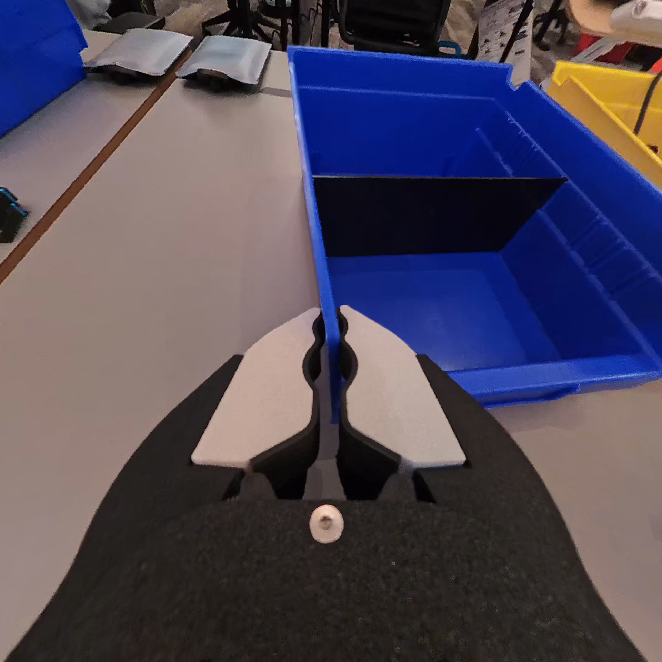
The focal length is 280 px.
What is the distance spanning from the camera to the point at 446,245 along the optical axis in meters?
0.25

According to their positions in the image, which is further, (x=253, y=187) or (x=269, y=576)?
(x=253, y=187)

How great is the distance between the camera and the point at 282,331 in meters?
0.11

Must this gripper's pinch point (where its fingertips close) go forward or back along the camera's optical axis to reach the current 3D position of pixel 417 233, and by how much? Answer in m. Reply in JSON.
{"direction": "forward", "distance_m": 0.094}

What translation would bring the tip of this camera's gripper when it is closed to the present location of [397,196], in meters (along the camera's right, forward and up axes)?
(0.050, 0.060, 0.088)

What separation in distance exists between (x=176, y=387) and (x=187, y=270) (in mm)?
103

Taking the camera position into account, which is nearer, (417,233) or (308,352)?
(308,352)

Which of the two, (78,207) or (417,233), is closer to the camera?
(417,233)

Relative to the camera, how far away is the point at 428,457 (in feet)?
0.21

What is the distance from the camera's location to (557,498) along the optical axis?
0.17m

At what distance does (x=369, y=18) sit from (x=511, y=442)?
1.94 metres

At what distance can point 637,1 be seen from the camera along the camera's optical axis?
0.30 metres

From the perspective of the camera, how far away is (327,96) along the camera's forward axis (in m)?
0.25

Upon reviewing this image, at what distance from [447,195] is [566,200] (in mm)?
91

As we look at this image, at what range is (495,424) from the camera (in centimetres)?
7.1

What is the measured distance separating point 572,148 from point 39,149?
0.52 metres

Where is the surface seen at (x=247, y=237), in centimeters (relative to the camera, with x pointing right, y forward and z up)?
(-7.8, 25.9, 8.7)

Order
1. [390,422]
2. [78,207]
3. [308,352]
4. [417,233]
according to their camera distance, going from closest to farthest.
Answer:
[390,422]
[308,352]
[417,233]
[78,207]

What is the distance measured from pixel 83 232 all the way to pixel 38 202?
8.1cm

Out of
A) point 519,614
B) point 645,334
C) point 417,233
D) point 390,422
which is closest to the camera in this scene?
point 519,614

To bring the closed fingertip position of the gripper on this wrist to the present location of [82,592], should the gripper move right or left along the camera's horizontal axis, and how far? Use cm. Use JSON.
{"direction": "left", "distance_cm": 3.8}

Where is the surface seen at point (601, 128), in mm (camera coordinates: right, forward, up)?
(225, 231, 169)

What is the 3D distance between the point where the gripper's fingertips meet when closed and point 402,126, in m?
0.25

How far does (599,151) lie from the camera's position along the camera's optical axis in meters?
0.19

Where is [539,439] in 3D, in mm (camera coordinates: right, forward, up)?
(141, 188, -73)

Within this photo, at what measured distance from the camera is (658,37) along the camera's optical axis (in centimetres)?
32.1

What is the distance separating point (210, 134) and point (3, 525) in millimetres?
395
